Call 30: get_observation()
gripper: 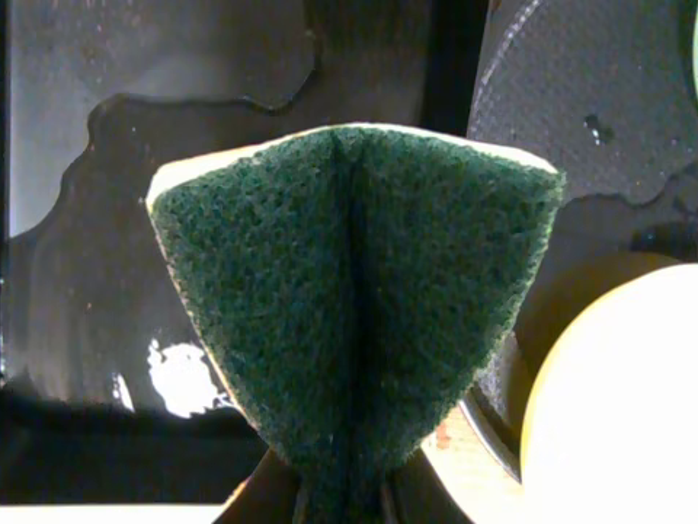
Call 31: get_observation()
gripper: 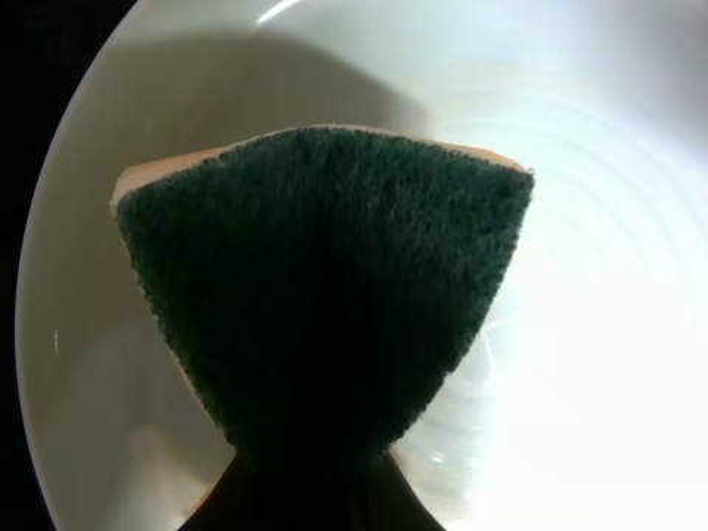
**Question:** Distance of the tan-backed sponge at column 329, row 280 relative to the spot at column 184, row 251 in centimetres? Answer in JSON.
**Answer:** {"result_cm": 2.2}

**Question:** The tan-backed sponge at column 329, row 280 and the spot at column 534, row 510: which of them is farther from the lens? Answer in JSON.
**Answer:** {"result": "spot at column 534, row 510"}

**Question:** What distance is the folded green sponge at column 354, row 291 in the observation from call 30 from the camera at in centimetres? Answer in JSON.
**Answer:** {"result_cm": 7.9}

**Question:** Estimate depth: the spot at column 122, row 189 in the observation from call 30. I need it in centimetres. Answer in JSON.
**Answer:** {"result_cm": 19.8}

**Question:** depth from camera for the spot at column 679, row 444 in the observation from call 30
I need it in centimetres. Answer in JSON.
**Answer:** {"result_cm": 27.0}

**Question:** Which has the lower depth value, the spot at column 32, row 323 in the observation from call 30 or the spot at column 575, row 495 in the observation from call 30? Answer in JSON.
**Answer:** {"result": "spot at column 32, row 323 in the observation from call 30"}

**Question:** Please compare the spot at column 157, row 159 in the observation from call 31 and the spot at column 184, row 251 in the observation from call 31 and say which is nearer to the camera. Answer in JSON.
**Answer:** {"result": "spot at column 184, row 251 in the observation from call 31"}

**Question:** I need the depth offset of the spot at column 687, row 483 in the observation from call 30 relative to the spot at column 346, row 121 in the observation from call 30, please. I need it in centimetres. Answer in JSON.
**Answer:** {"result_cm": 6.4}

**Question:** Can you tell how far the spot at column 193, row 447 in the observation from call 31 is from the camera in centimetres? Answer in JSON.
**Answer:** {"result_cm": 10.3}

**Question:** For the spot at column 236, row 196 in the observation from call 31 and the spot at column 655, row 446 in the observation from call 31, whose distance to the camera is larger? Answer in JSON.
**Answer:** {"result": "spot at column 655, row 446 in the observation from call 31"}

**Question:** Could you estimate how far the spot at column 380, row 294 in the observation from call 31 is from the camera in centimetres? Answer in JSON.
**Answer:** {"result_cm": 7.2}

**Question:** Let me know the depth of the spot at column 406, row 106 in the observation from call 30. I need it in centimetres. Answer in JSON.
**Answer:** {"result_cm": 21.4}

